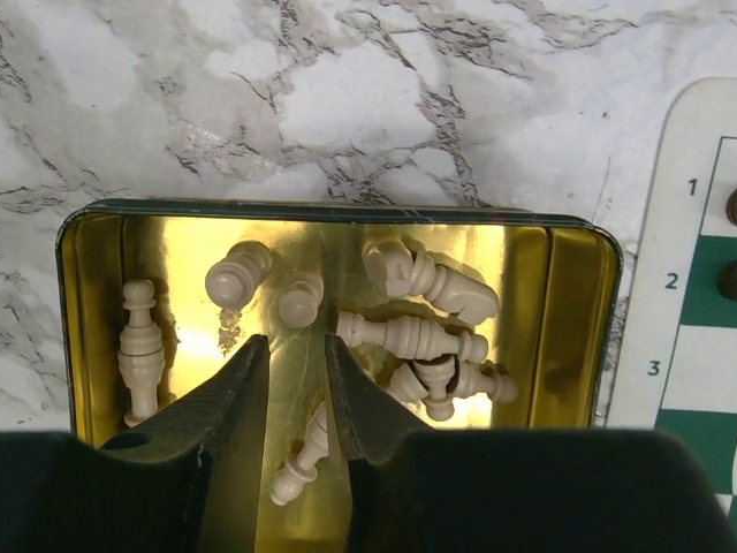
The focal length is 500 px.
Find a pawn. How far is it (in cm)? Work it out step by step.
Position in the image: (235, 275)
Opposite edges: (220, 261), (257, 286)
Apparent size = √((257 − 220)² + (286 − 261)²) = 45 px
Real size ≈ 1.4 cm
Depth = focal length × real size / apparent size = 500 × 1.4 / 45 = 15.6 cm
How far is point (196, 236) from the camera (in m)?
0.197
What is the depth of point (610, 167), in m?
0.191
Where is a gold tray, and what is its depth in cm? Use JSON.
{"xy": [544, 258], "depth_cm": 19.5}
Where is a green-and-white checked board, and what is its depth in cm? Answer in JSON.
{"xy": [711, 368], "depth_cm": 20.6}
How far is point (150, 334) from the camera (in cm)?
19.1
